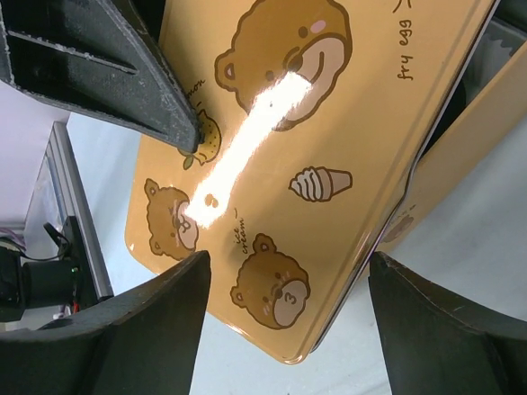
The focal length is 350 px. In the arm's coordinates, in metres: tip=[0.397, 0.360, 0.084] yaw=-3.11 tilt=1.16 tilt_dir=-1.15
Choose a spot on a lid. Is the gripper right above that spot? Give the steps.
Lid: pixel (318, 96)
Spot straight below the gripper: (289, 258)
Gap right in the image ≈ 0.033 m
Gap up in the image ≈ 0.054 m
Image right, in the arm's axes = (cos(yaw), sin(yaw)) = (cos(-3.11), sin(-3.11)) = (-1.000, -0.032)
Image up, in the arm's axes = (-sin(yaw), cos(yaw)) = (0.032, -1.000)
Move = gap right · image right + gap up · image up = 0.033 · (-1.000, -0.032) + 0.054 · (0.032, -1.000) = (-0.031, -0.055) m
New position = tip + move = (0.397, 0.360) + (-0.031, -0.055) = (0.366, 0.305) m
Distance to move = √((-0.031)² + (-0.055)²) = 0.063 m
Lined up (within 0.02 m)? 0.063 ≥ 0.02, so no
